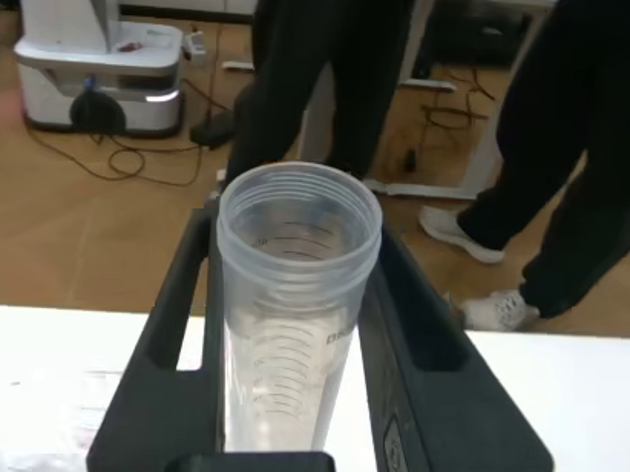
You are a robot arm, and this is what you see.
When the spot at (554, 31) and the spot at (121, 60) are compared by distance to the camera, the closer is the spot at (554, 31).
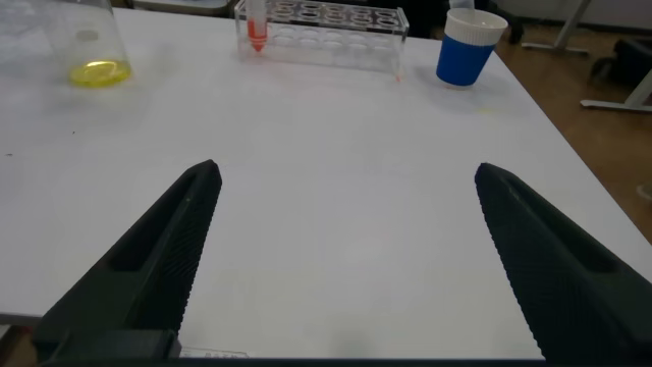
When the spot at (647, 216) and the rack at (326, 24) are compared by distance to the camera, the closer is the rack at (326, 24).
